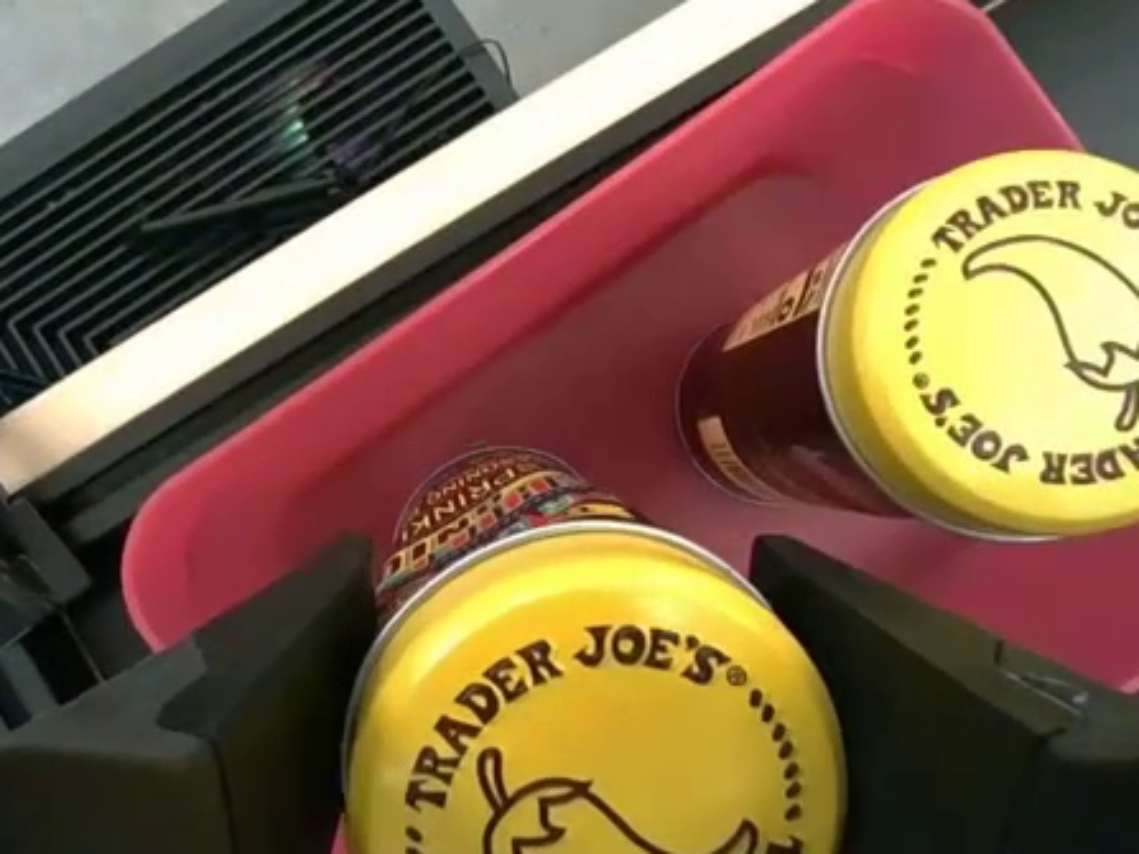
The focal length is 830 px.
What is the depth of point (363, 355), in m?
0.145
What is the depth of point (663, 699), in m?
0.072
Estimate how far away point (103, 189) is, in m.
0.535
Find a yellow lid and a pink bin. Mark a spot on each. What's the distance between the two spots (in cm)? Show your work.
Yellow lid: at (1038, 355), depth ≈ 9.9 cm
Pink bin: at (528, 363), depth ≈ 21.0 cm
Offset across the image ≈ 5.7 cm
Depth offset = 21.0 − 9.9 = 11.1 cm
Distance = √(offset across the image² + depth offset²) = √(5.7² + 11.1²) = 12.5 cm
